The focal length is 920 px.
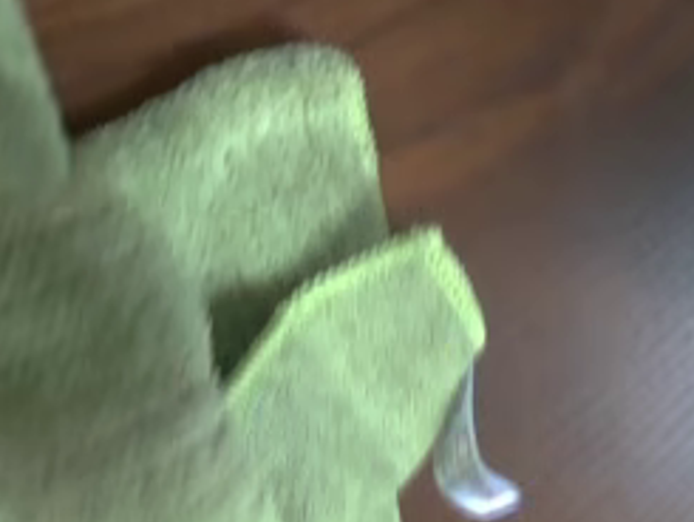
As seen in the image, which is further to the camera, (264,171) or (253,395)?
(264,171)

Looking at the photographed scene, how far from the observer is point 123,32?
0.217 metres

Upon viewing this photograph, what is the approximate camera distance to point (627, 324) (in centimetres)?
29.6

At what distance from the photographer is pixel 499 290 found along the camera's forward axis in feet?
0.883

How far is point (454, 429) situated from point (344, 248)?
56mm

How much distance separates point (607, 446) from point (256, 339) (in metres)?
0.137

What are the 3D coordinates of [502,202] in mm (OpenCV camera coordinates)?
(44, -16, 274)

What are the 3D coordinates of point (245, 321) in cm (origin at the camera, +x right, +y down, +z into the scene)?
(-2.3, 1.4, 20.4)

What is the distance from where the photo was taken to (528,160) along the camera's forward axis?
28.2cm

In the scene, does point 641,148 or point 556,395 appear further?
point 641,148

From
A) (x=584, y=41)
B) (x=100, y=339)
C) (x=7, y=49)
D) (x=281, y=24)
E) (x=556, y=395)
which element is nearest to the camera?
(x=100, y=339)

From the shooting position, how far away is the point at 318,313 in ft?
0.665

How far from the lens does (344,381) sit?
206 millimetres

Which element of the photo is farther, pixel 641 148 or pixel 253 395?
pixel 641 148

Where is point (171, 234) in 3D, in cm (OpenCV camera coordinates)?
(-3.8, -0.6, 19.9)

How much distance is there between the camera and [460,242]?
0.264 meters

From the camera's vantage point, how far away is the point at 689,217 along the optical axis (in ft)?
1.046

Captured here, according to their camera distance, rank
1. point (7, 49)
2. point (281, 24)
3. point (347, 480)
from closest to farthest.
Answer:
1. point (7, 49)
2. point (347, 480)
3. point (281, 24)

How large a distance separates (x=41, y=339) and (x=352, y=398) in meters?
0.093

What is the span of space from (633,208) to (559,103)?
0.140ft

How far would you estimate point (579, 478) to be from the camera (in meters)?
0.276

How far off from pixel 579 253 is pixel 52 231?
19.3cm
